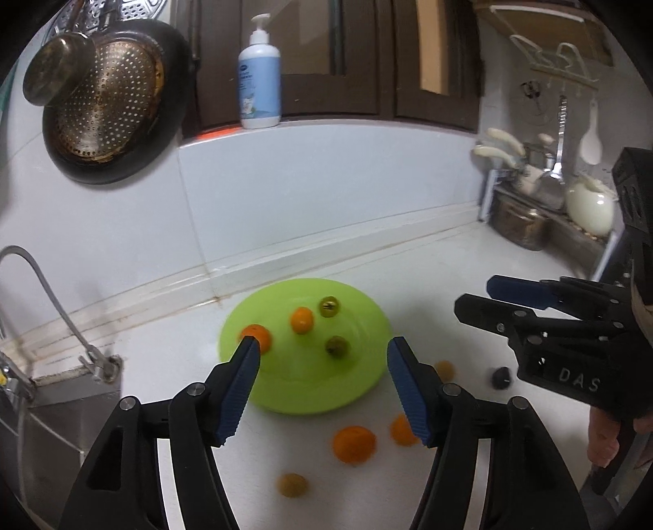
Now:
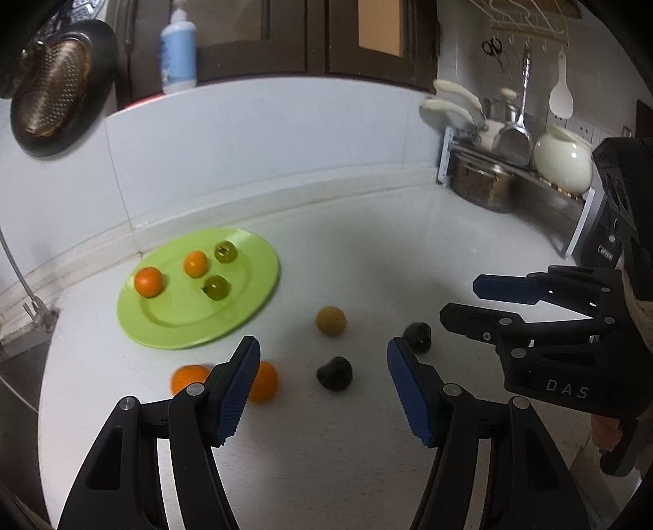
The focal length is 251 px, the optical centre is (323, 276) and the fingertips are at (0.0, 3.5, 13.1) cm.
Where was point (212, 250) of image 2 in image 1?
[315, 305]
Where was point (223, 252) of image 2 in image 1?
[330, 308]
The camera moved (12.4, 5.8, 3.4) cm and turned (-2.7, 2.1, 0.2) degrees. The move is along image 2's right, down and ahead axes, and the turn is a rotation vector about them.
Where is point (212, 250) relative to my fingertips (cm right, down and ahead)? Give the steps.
In image 1: (315, 305)
Lens distortion: too large to triangulate
Depth by eye ≈ 33.2 cm
Right of the camera ≈ -15.8 cm
Down from the camera ≈ -3.7 cm
Offset = (right, down, depth) - fingertips = (-15.8, -3.7, 33.2) - (0.0, 3.5, 13.1) = (-15.8, -7.2, 20.1) cm
Between the fingers? no
